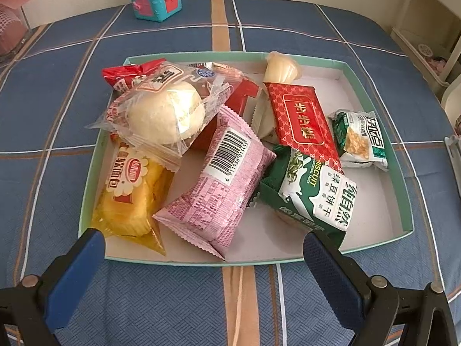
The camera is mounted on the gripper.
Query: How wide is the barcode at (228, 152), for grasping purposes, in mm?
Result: 20 mm
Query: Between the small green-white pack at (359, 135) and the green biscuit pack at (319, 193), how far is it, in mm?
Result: 105 mm
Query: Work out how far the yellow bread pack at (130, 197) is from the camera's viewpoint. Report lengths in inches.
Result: 6.2 in
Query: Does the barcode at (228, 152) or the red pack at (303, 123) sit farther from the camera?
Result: The red pack
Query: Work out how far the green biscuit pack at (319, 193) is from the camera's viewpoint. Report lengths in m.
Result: 0.149 m
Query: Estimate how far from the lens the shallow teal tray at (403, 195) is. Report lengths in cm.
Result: 17.0 cm
